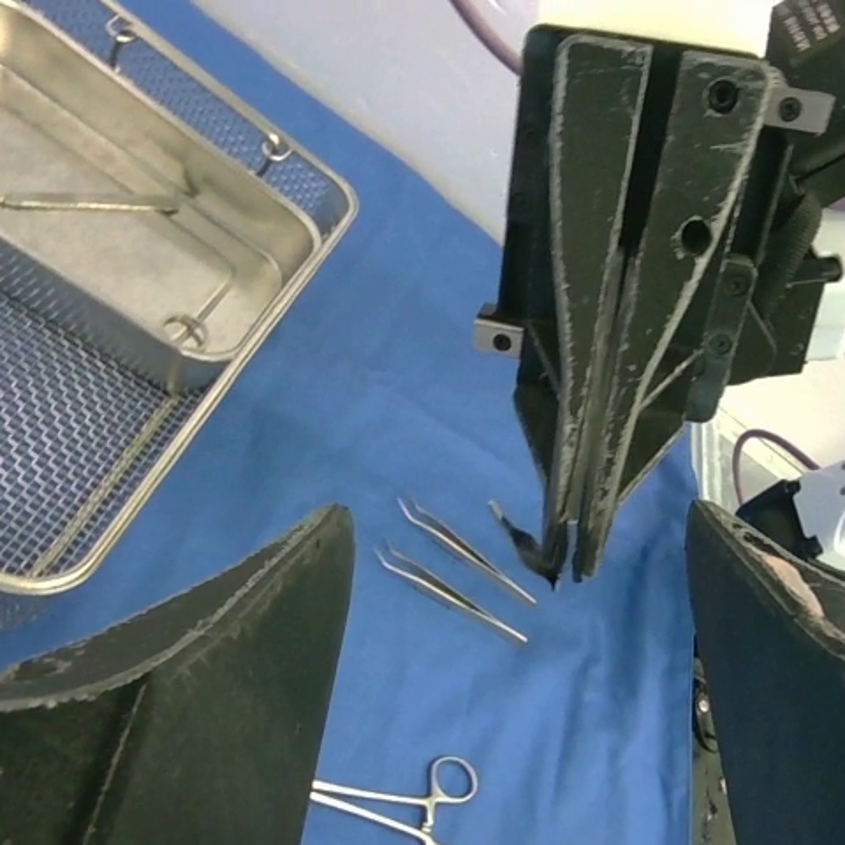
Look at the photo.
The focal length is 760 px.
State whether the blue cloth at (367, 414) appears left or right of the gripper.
I'm going with left.
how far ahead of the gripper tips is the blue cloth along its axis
Approximately 9.8 inches.
